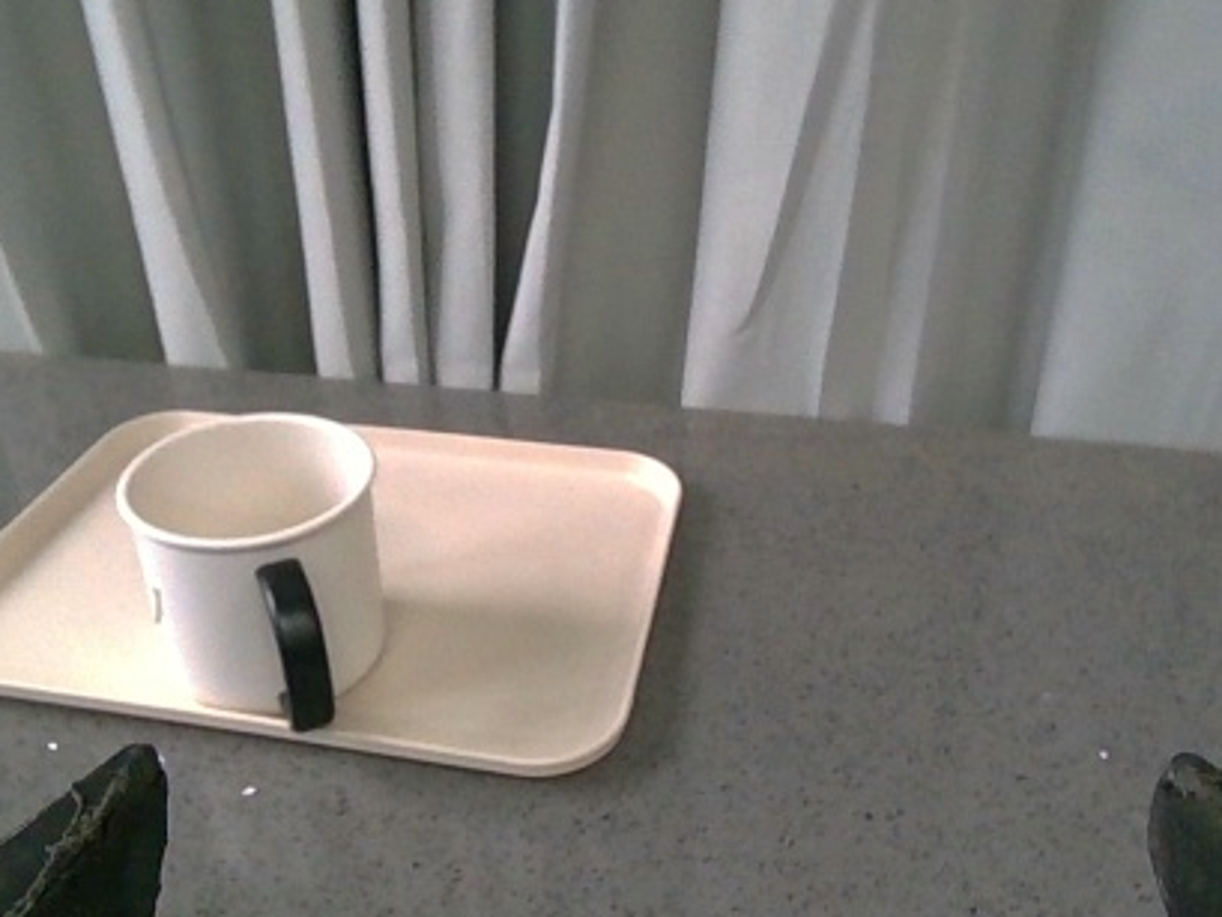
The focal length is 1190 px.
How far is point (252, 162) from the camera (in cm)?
68.1
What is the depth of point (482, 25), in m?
0.576
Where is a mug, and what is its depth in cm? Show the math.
Location: (246, 512)
Endpoints: (242, 417), (259, 713)
Span in pixels = √((259 − 242)² + (713 − 417)²) = 296 px
Actual span ≈ 11.9 cm
Distance = focal length × actual span / span in pixels = 1190 × 11.9 / 296 = 47.8 cm
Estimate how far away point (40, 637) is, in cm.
50.5
